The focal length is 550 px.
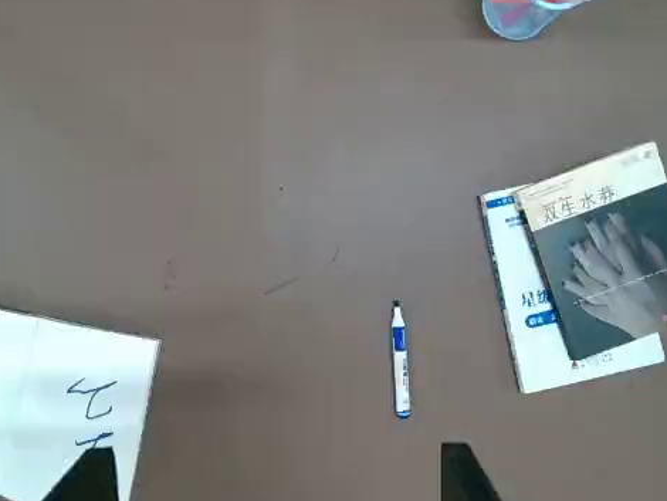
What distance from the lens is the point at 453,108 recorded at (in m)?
0.646

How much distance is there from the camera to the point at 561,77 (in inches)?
25.70

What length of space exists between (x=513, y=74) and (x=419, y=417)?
418 millimetres

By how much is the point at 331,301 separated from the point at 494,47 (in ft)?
1.157

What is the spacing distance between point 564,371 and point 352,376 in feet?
0.814

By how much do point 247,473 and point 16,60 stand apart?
54.9 cm

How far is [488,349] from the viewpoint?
0.653 metres

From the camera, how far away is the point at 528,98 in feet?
2.135

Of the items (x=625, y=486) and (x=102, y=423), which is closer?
(x=102, y=423)

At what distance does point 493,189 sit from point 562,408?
273 millimetres

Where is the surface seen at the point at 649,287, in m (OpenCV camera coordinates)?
(0.362, 0.043, 0.638)

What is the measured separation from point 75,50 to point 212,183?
219mm

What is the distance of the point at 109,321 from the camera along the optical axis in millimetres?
626

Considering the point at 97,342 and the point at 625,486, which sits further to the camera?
the point at 625,486

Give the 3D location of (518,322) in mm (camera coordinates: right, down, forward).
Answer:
(215, 84, 645)

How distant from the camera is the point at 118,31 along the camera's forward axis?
0.622 meters

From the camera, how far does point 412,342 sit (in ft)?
2.125

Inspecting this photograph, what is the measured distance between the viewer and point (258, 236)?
0.635 m

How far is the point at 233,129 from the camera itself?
631 mm

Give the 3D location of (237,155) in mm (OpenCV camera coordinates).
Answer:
(-111, -110, 632)
